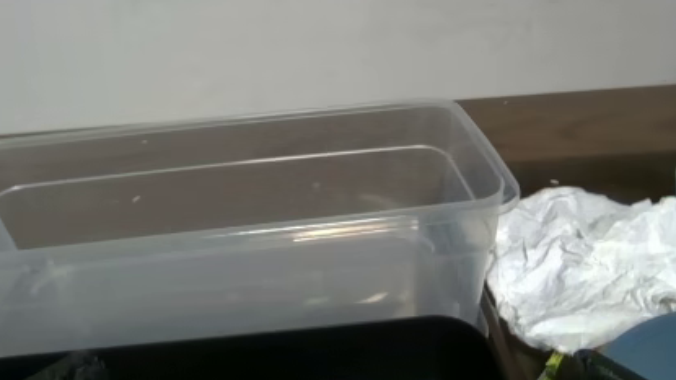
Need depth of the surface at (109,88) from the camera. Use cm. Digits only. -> 58.0
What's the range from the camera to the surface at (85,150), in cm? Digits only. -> 34.8
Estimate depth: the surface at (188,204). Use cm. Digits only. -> 37.8
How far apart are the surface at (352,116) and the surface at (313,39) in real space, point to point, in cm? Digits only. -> 24.6
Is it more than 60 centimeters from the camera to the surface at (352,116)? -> no
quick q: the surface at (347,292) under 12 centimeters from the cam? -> no
